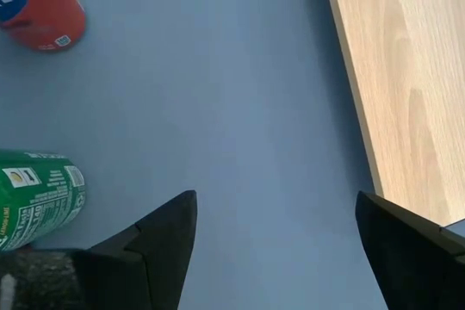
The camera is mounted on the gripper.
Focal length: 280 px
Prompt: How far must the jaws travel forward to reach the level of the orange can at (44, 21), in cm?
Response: About 12 cm.

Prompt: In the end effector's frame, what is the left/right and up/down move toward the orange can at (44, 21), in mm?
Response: Go 162 mm to the left and 77 mm up.

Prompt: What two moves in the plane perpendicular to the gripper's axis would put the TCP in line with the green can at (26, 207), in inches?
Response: To line the gripper up with the green can at (26, 207) in its own frame, it should move 5 in to the left and 1 in down.

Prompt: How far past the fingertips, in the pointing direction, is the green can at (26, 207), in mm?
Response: Looks like 35 mm.

